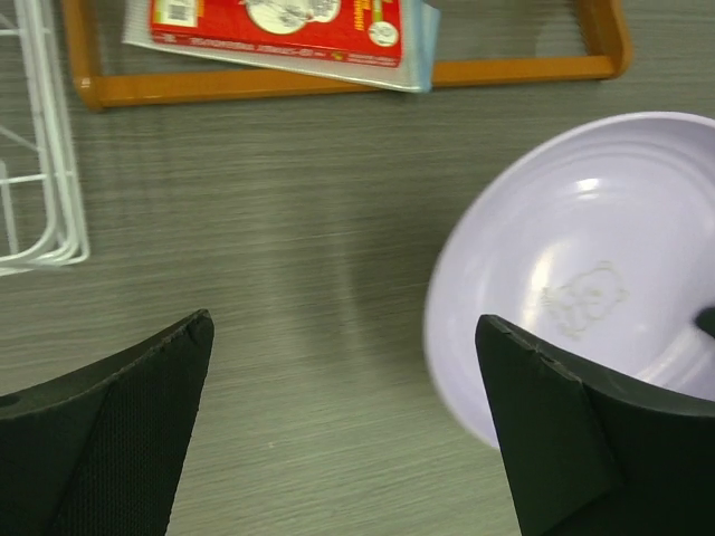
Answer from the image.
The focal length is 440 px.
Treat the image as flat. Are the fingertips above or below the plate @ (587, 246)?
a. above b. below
b.

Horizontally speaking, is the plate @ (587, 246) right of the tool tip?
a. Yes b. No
a.

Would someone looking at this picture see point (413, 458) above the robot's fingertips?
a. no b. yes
a.

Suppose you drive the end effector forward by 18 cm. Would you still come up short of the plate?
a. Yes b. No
b.

